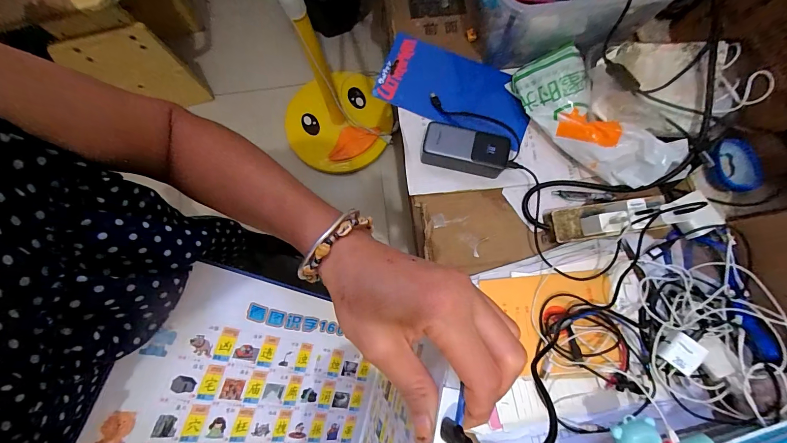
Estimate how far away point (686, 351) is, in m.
0.43
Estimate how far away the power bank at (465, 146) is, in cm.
51.7
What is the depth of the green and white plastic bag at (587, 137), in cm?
50.6
